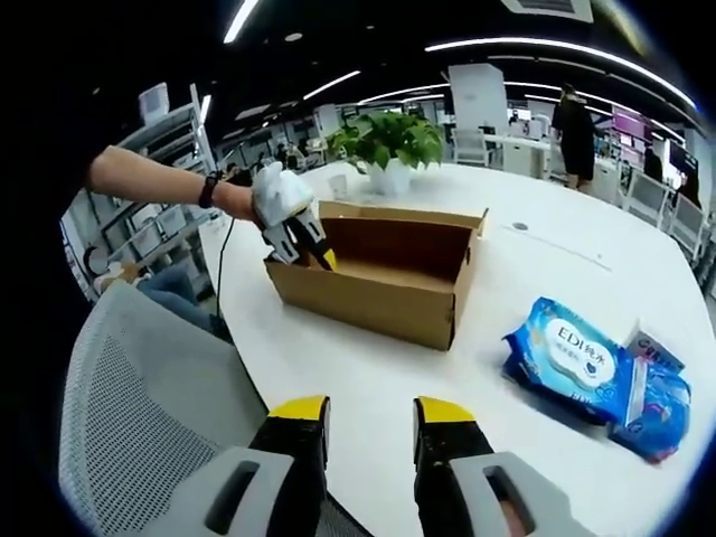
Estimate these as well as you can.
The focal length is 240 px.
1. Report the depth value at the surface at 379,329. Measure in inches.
12.0 inches
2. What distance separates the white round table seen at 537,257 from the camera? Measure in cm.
37.0 centimetres
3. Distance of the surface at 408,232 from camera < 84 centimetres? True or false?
true
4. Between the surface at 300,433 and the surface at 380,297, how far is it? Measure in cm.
20.2 centimetres
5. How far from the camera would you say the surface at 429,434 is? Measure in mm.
75 millimetres
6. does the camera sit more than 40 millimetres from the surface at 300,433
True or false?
true
